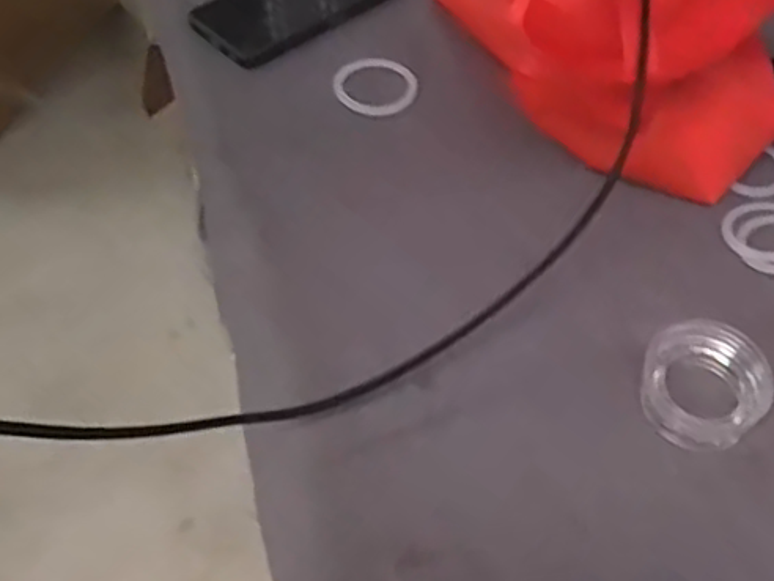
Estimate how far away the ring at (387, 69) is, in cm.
66.5
